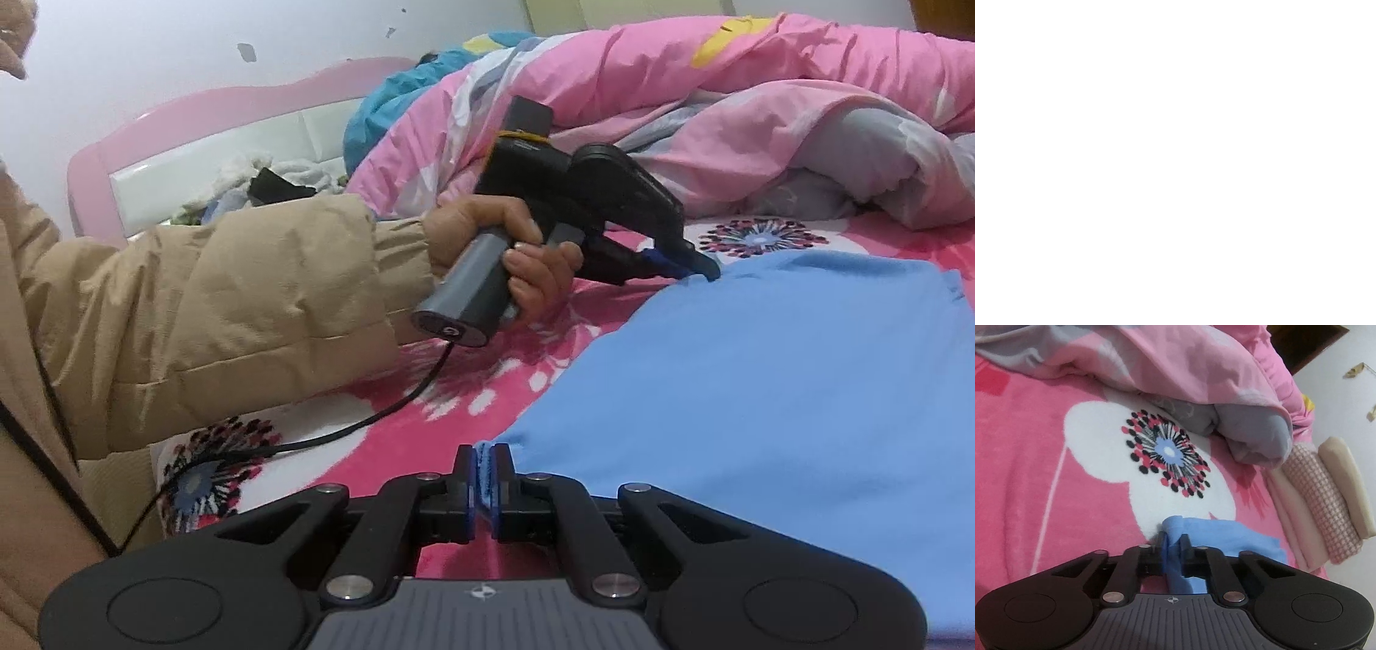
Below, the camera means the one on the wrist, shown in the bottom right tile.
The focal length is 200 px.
From the pink flowered blanket seen at (x=1023, y=464), how far is the spot at pixel (x=1144, y=345) (centimetres)?
15.8
Tell me the distance between the camera and the spot at pixel (x=1139, y=466). Measure in centimetres.
19.0
The pink flowered blanket seen at (x=1023, y=464) is how far from the camera (centimetres)?
11.0
camera to the spot at pixel (x=1021, y=507) distance pls
Measure in centimetres.
9.6
Where along the depth axis is the spot at pixel (x=1063, y=543), counting from the camera (centimetres)?
10.4
31 centimeters: is the spot at pixel (x=1122, y=532) farther than that from the camera? (yes/no)
no
Which one is closer up, the spot at pixel (x=1144, y=345) or the spot at pixel (x=1016, y=427)?
spot at pixel (x=1016, y=427)
